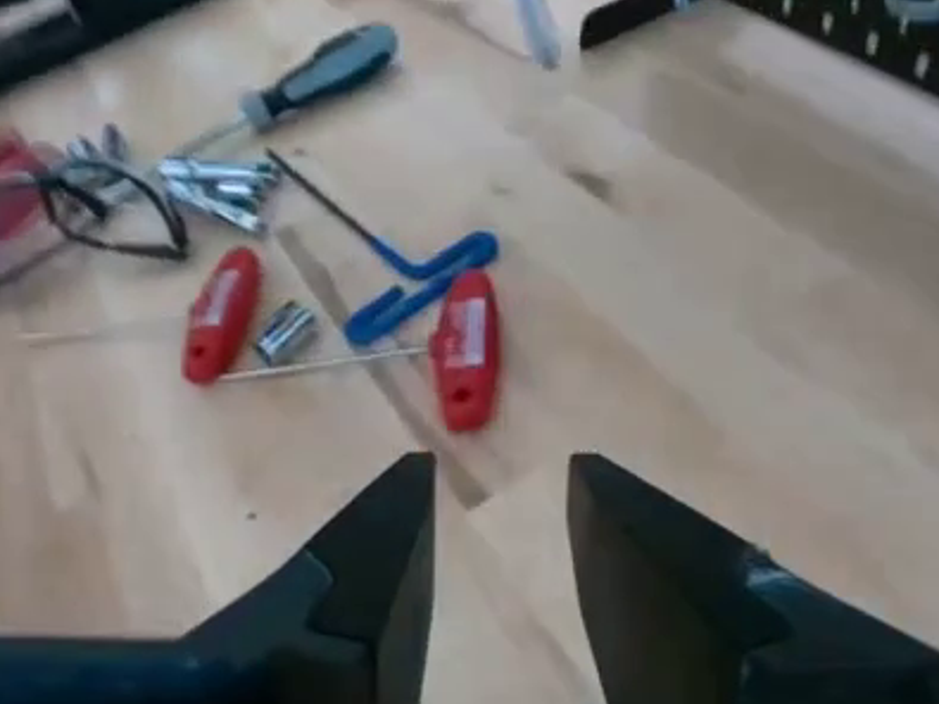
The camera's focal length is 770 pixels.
Estimate the gripper-frame move that brings the fingertips to the grey-handled screwdriver at (350, 58).
=> 2.3 inches left; 2.2 inches up; 15.1 inches forward
